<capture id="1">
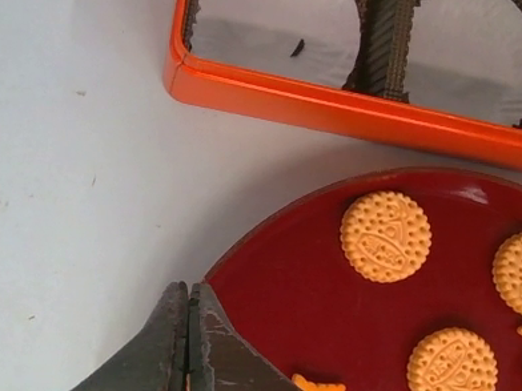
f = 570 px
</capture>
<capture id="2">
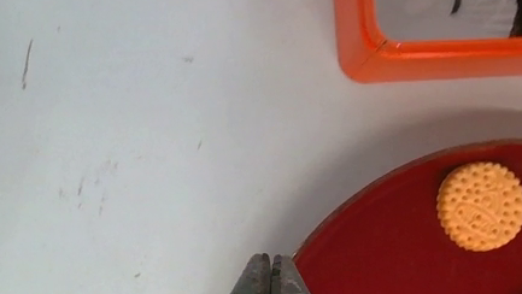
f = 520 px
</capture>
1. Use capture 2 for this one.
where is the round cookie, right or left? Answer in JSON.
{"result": "right"}
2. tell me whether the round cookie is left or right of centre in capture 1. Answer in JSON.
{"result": "right"}
